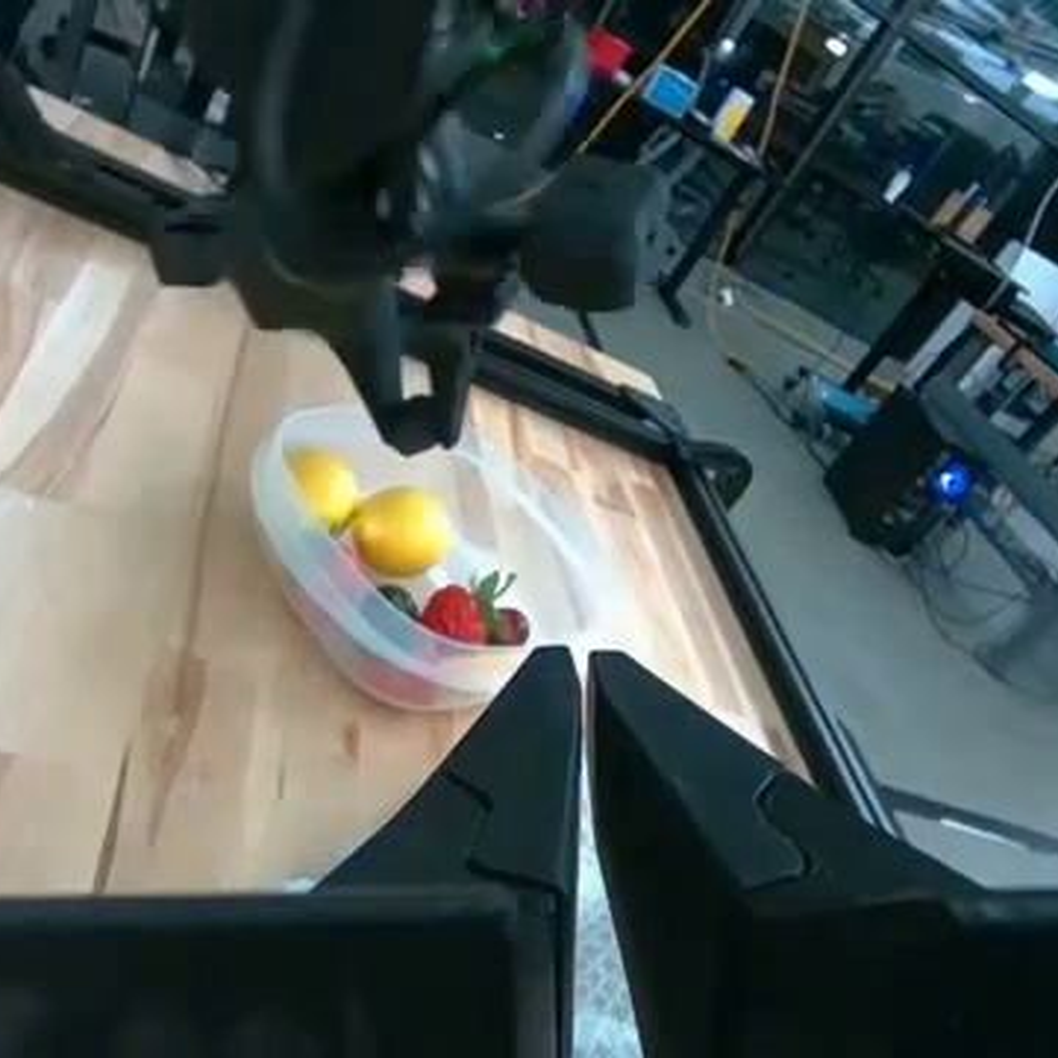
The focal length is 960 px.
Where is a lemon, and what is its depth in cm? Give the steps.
Position in the image: (404, 527)
Edges: (381, 491), (420, 570)
Span in the image = √((420 - 381)² + (570 - 491)²) = 88 px
True span ≈ 4.4 cm
Distance = focal length · true span / span in the image = 960 · 4.4 / 88 = 48.0 cm
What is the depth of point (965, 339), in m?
3.812
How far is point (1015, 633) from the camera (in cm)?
335.2
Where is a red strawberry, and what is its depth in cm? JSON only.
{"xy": [454, 618], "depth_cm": 42.3}
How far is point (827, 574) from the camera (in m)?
3.183
